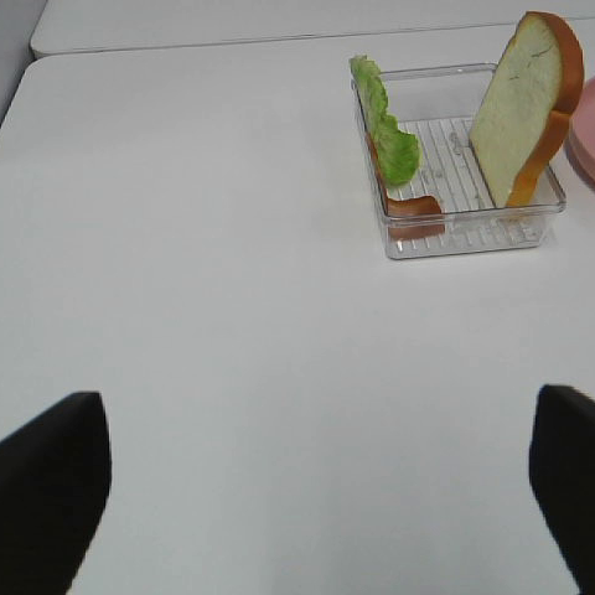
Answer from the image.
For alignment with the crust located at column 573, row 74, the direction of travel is right.
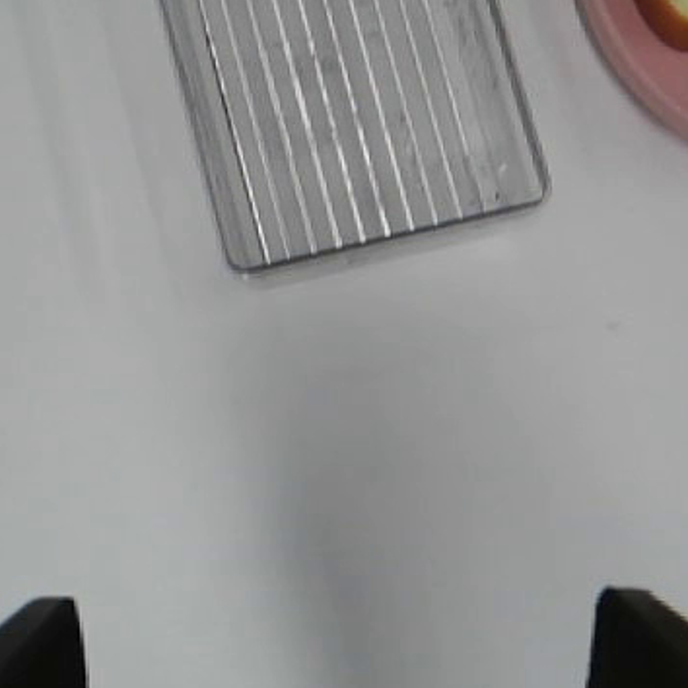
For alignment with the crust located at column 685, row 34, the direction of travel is right.
